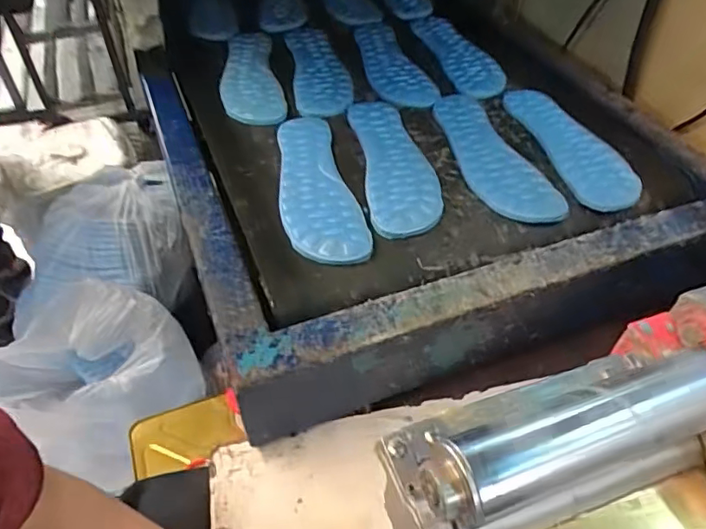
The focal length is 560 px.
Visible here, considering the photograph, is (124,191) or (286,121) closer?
(286,121)

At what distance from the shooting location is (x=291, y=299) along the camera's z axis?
53.0 cm

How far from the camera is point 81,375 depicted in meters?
0.932

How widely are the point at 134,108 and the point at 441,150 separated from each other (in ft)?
4.601

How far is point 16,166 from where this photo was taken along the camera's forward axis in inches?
48.64

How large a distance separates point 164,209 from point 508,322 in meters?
0.701

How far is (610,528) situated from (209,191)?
18.99 inches

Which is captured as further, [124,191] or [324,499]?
[124,191]

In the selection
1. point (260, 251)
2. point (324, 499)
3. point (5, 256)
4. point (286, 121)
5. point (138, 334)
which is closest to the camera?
point (324, 499)

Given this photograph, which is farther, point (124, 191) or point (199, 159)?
point (124, 191)

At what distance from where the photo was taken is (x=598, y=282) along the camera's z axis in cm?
54.2

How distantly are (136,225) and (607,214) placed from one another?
75.6 cm

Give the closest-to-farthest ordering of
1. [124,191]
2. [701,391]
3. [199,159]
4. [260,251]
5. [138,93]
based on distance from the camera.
[701,391], [260,251], [199,159], [124,191], [138,93]

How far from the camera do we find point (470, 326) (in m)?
0.508

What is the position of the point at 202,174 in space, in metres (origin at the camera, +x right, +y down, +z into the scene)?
(-0.166, -0.100, 0.617)

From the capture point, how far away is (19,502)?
0.950ft

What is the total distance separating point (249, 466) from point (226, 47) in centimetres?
60.8

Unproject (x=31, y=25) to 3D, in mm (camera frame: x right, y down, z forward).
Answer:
(-984, -732, 1704)

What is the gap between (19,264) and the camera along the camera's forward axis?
4.700 ft

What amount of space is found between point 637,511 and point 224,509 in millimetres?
332

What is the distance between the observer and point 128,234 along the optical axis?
974mm

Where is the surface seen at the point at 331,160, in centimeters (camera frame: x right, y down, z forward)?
(-2.5, -12.4, 66.3)

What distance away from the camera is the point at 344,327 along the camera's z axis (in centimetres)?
47.7
